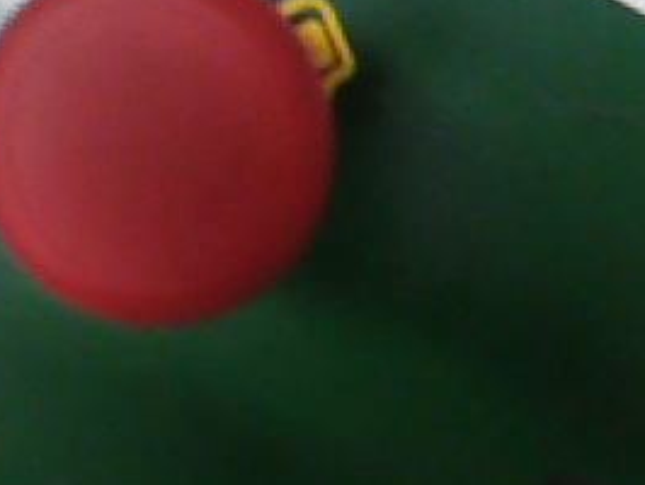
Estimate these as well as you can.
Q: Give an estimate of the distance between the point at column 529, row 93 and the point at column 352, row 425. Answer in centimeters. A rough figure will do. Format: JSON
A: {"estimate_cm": 6}
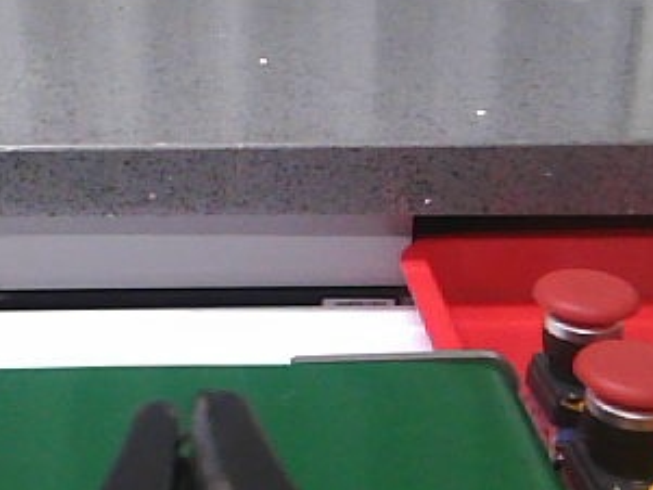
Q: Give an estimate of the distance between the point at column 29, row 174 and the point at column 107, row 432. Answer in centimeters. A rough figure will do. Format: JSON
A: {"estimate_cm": 21}
